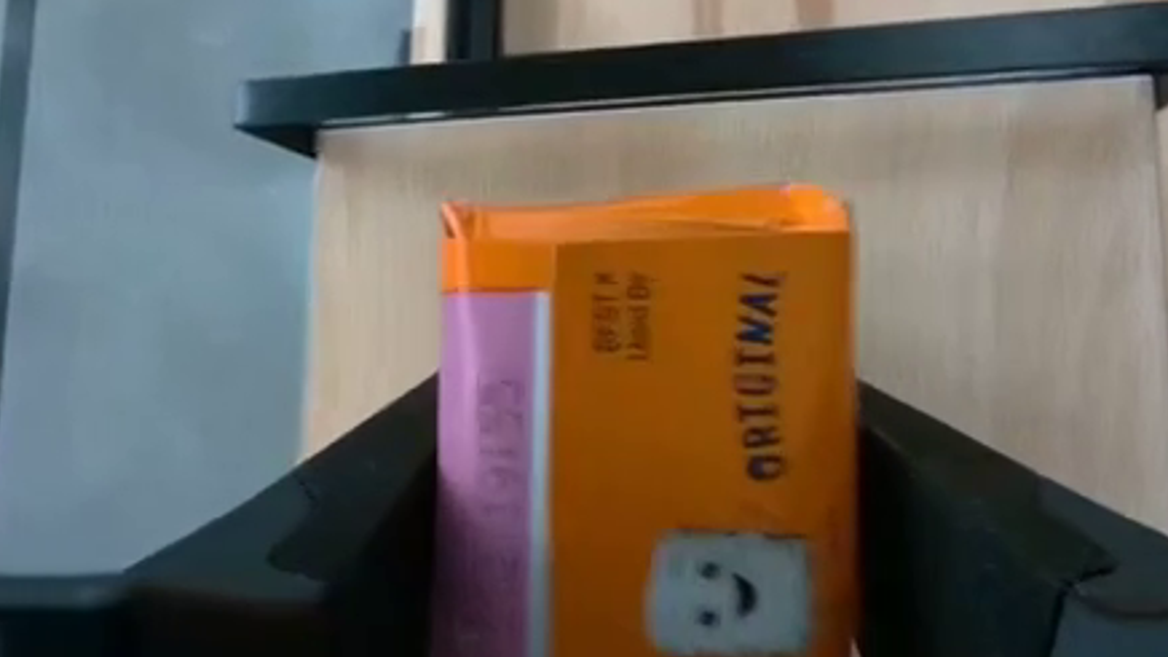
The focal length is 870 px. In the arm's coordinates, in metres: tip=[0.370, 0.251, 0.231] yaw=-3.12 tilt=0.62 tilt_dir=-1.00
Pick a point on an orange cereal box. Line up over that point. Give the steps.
Orange cereal box: pixel (646, 467)
Where the gripper would land: (650, 408)
Error right in the image ~ 0.008 m
Error up in the image ~ -0.005 m
Image right, in the arm's axes = (cos(yaw), sin(yaw)) = (cos(-3.12), sin(-3.12)) = (-1.000, -0.022)
Image up, in the arm's axes = (-sin(yaw), cos(yaw)) = (0.022, -1.000)
Move = error right * image right + error up * image up = 0.008 * (-1.000, -0.022) + (-0.005) * (0.022, -1.000) = (-0.008, 0.005) m
New position = tip + move = (0.370, 0.251) + (-0.008, 0.005) = (0.362, 0.256) m
Distance to move = sqrt((-0.008)**2 + 0.005**2) = 0.009 m
Lined up before moving (within 0.02 m)? 0.009 < 0.02, so yes
